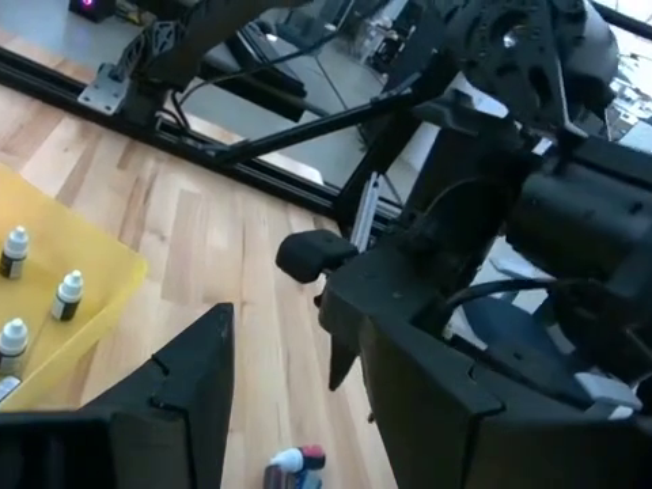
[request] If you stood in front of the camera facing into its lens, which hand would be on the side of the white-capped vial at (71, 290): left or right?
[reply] right
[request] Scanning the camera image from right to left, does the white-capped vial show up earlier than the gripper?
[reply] no
